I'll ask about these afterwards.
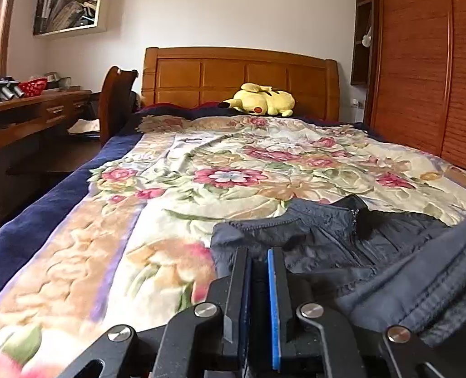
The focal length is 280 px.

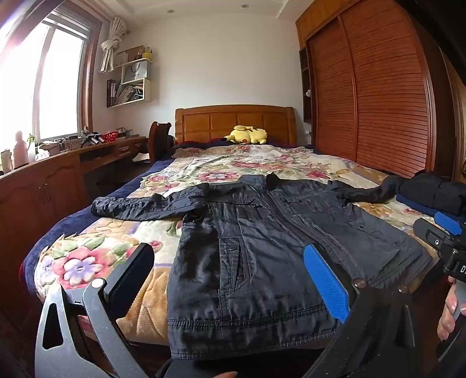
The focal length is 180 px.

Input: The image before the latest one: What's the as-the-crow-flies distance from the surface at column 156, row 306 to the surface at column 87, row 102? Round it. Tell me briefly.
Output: approx 180cm
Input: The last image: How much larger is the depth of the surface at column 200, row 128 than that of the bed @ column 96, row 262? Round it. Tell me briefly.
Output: Roughly 163cm farther from the camera.
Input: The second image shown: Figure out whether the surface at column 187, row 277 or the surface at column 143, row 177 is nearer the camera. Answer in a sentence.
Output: The surface at column 187, row 277 sits closer.
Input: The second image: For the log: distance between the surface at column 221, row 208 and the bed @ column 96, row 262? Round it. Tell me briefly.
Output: Looks like 34cm.
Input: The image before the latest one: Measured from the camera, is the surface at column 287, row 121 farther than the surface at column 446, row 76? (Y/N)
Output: Y
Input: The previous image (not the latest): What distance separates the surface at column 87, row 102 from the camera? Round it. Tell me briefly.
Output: Roughly 168cm.
